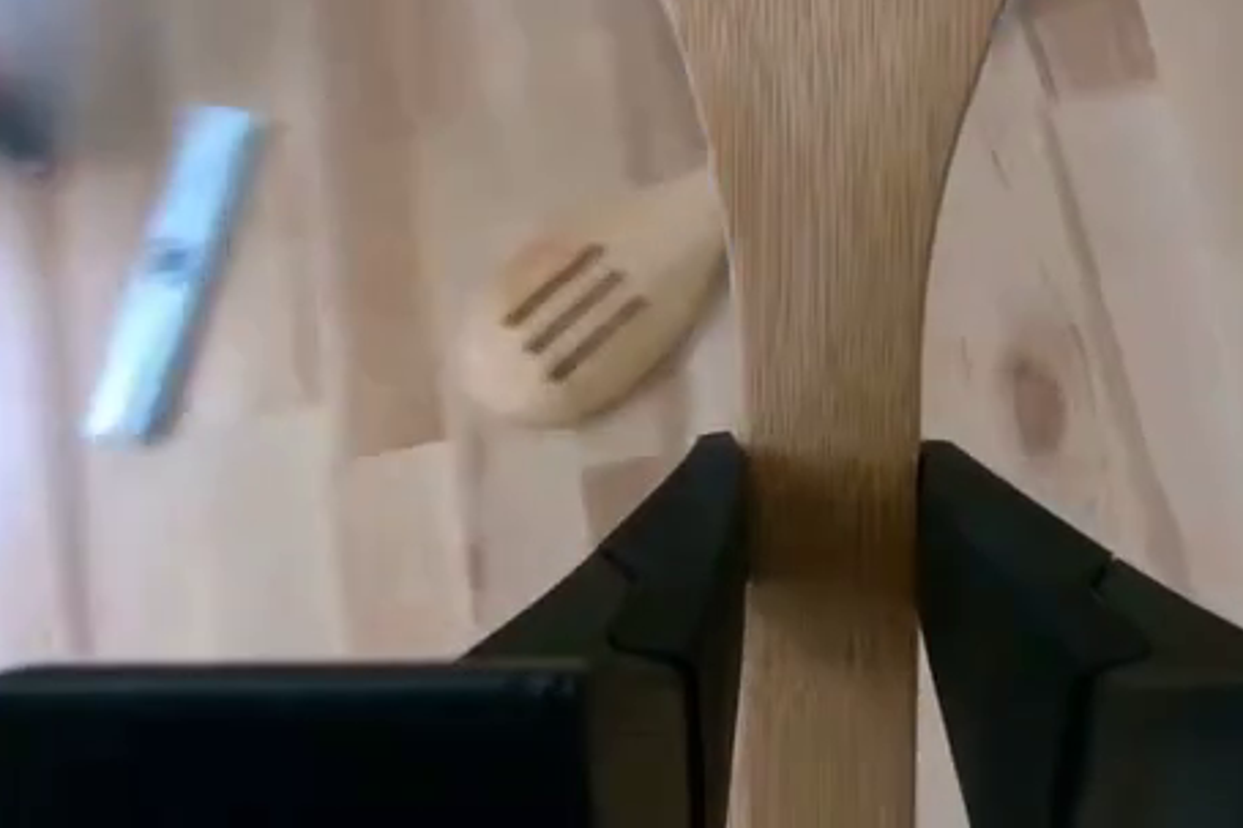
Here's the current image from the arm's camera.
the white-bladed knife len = 125 mm.
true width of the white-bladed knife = 30 mm.
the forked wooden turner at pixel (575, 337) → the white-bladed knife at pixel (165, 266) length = 156 mm.
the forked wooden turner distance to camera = 296 mm.
